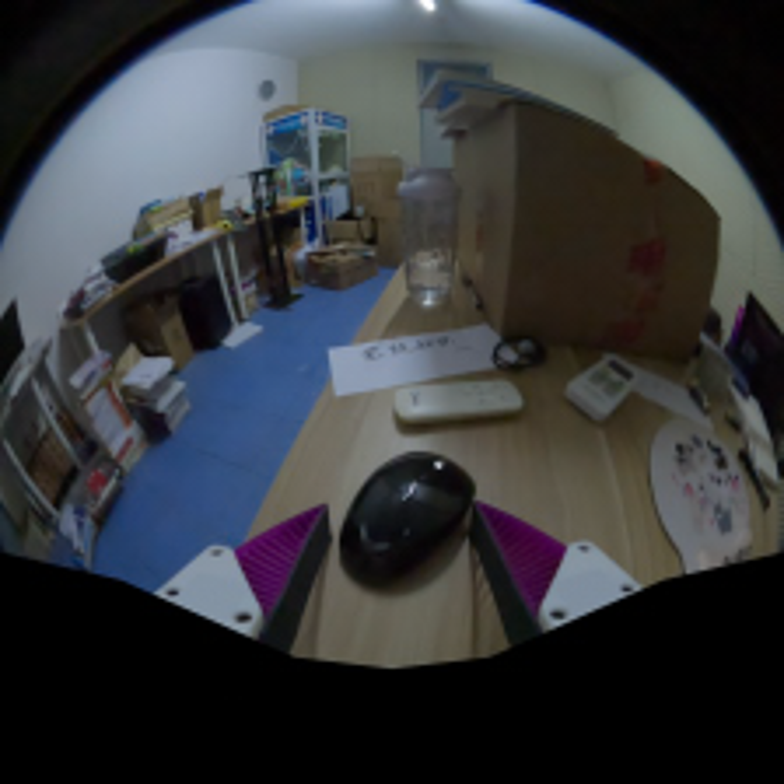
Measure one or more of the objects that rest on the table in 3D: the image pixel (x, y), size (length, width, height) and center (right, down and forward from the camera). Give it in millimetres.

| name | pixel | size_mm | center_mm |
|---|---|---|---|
| black computer mouse | [414, 502] | [91, 58, 40] | [6, 80, 181] |

